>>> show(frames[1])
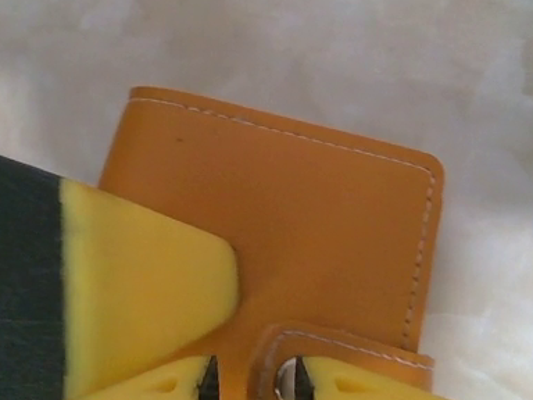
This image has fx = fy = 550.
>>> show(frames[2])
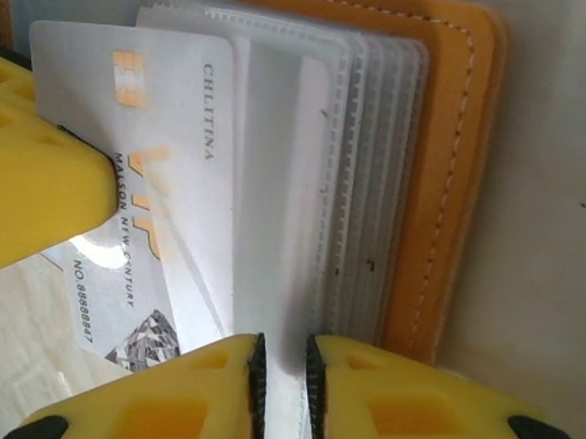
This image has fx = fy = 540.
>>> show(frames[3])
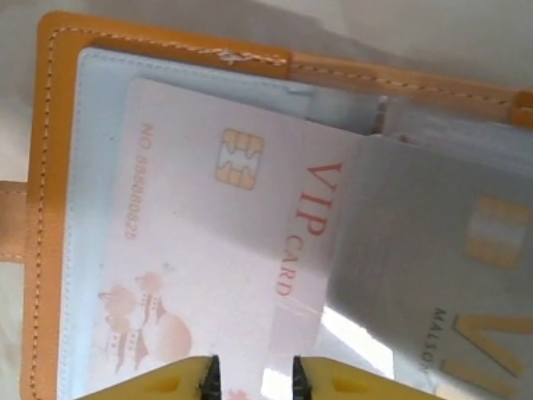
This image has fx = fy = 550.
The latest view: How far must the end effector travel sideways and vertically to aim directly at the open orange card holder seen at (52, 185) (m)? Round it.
left 0.05 metres; up 0.01 metres
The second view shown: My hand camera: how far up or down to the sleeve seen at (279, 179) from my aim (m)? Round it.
up 0.03 metres
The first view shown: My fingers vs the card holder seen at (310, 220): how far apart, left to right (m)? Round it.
right 0.01 metres
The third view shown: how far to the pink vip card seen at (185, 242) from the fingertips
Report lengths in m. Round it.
0.04 metres
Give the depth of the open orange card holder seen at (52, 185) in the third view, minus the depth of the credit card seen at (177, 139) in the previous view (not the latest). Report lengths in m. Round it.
0.03 metres
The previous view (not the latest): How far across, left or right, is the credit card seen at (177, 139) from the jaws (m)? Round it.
left 0.02 metres
